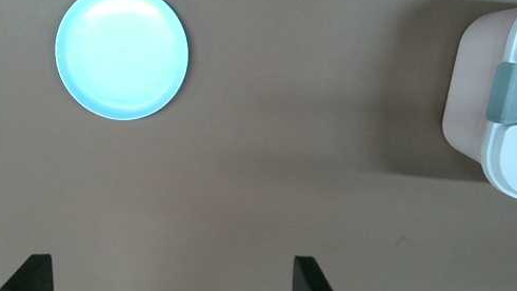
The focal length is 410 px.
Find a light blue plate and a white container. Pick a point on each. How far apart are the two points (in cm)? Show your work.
Light blue plate: pixel (121, 46), depth ≈ 57.6 cm
White container: pixel (485, 120), depth ≈ 46.8 cm
Gap in the image plane ≈ 45.3 cm
Depth gap = 57.6 - 46.8 = 10.8 cm
Distance = √(gap in the image plane² + depth gap²) = √(45.3² + 10.8²) = 46.6 cm
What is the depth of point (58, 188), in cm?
62.9
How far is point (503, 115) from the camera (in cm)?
42.9
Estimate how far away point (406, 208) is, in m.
0.622
